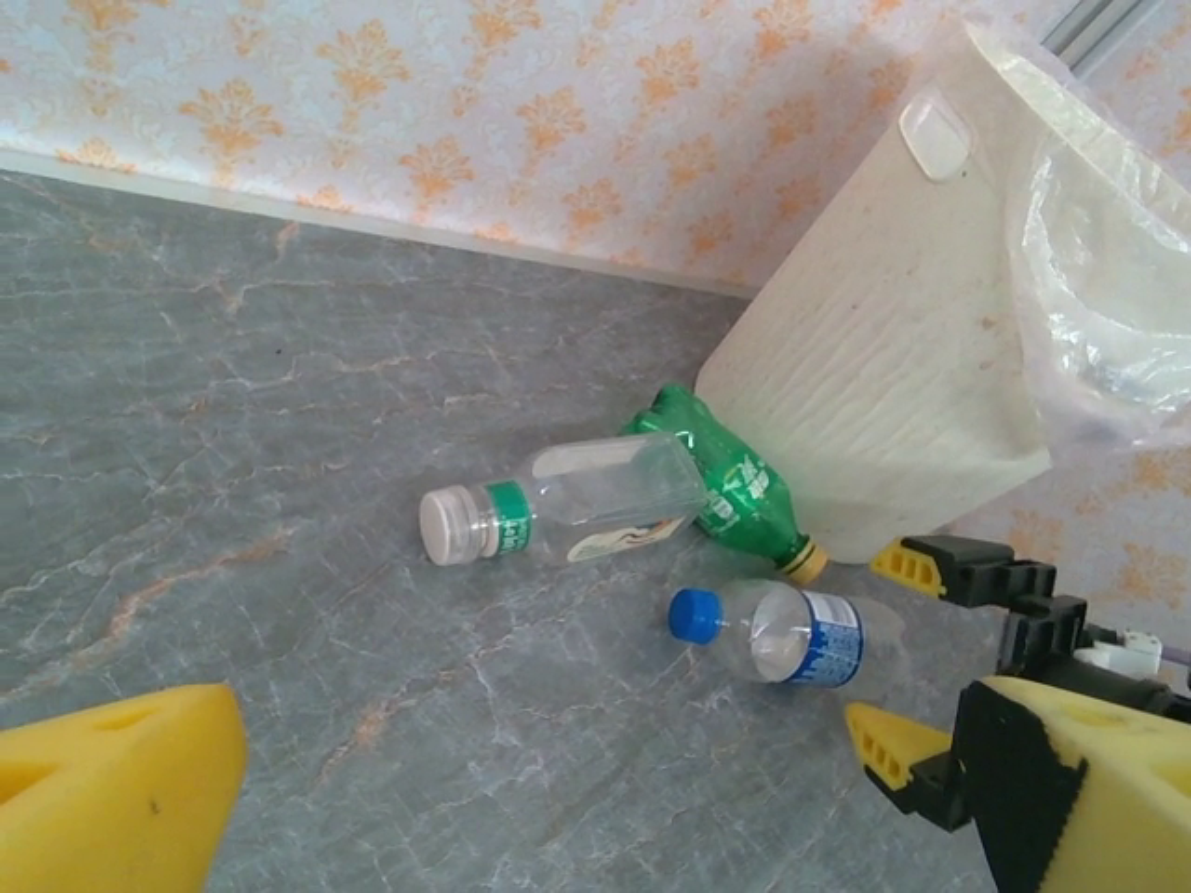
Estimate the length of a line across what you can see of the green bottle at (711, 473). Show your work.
Real size ≈ 15.6 cm
Endpoints: (644, 410), (814, 572)
Size in the image = √((814 − 644)² + (572 − 410)²) = 235 px
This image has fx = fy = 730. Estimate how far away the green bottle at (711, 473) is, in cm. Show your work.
Depth = focal length × real size ÷ size in the image = 730 × 15.6 ÷ 235 = 48.5 cm
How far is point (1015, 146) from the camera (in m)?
0.363
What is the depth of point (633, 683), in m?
0.410
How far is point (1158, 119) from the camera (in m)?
0.605
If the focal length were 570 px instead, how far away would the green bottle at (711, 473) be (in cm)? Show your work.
Depth = focal length × real size ÷ size in the image = 570 × 15.6 ÷ 235 = 37.8 cm
